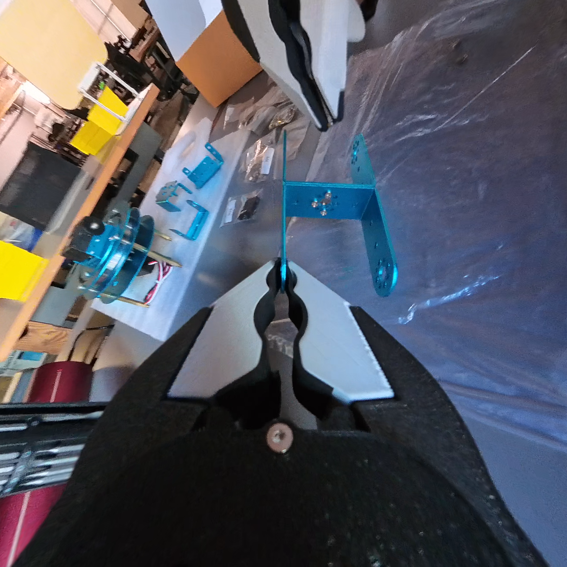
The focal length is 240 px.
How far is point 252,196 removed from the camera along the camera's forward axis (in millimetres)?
272

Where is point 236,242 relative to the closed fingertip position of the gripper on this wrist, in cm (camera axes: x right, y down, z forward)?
(-5.2, -3.0, 10.6)

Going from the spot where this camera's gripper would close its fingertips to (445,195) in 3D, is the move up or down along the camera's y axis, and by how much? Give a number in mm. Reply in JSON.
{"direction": "up", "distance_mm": 41}

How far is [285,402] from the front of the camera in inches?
6.31

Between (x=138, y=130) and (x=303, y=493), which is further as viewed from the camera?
(x=138, y=130)

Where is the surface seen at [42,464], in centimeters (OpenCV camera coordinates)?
(-15.6, 11.7, 15.4)

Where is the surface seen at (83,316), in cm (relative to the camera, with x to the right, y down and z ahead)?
(-38.2, 6.2, 45.5)

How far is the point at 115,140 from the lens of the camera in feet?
3.41

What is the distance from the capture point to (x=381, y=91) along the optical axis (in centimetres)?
21.5

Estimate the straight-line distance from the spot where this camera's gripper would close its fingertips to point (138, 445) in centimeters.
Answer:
11.6

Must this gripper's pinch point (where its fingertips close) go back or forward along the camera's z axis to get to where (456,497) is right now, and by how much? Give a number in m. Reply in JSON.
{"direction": "back", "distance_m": 0.109}

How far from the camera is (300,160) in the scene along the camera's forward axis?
246 mm

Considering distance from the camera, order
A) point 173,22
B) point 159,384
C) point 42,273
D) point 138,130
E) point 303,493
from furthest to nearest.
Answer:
1. point 138,130
2. point 42,273
3. point 173,22
4. point 159,384
5. point 303,493

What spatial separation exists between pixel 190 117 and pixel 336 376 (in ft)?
2.21

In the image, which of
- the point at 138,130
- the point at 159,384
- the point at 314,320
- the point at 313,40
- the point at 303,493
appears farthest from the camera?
the point at 138,130

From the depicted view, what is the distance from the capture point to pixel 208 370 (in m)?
0.07

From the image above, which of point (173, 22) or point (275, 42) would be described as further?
point (173, 22)

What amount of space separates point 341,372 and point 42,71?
1.36 metres

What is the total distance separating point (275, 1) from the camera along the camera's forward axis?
5.59 inches

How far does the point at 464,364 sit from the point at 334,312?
77 millimetres

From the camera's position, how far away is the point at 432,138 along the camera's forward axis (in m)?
0.17

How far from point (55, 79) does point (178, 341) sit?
51.87 inches

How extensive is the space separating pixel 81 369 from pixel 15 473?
0.662 ft

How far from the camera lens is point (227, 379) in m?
0.07

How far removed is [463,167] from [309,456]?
0.18 m

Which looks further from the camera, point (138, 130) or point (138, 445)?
point (138, 130)

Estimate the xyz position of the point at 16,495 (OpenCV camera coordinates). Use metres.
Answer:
(-0.254, 0.201, 0.226)
